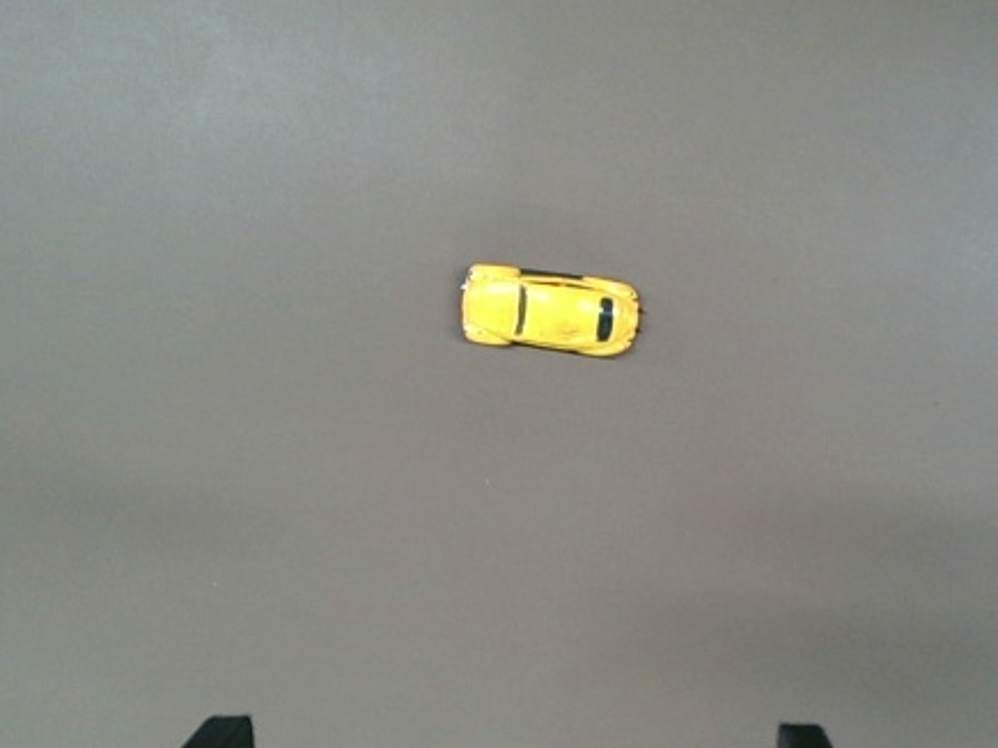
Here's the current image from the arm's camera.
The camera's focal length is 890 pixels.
gripper aperture needed for the yellow beetle car? Use centimetres. Number only. 4.7
Actual length of the yellow beetle car, please. Use centimetres. Number only. 10.6
please estimate depth for the yellow beetle car
Use centimetres. Number only. 52.2
